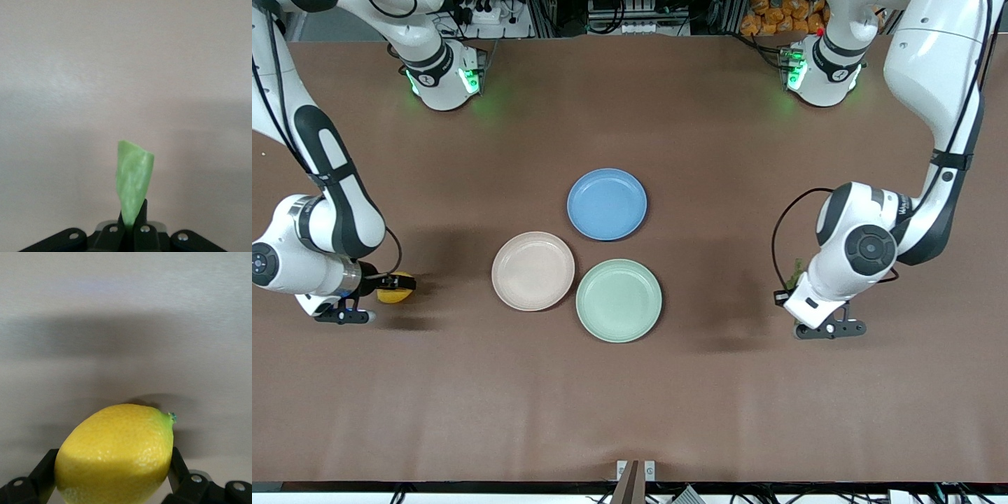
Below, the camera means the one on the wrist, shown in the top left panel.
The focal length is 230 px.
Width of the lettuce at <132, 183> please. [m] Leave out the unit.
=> 0.018
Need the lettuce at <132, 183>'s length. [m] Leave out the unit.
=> 0.046
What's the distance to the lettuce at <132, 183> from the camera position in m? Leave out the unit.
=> 0.128
